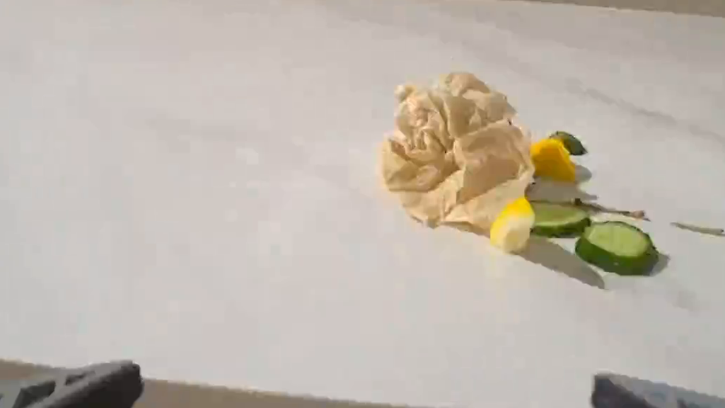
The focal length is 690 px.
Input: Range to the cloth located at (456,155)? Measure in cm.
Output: Roughly 26.4 centimetres
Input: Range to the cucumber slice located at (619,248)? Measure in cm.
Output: Roughly 22.6 centimetres
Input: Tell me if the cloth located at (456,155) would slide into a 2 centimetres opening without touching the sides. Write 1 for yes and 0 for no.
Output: 0
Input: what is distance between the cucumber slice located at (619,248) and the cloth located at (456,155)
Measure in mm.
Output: Roughly 70 millimetres
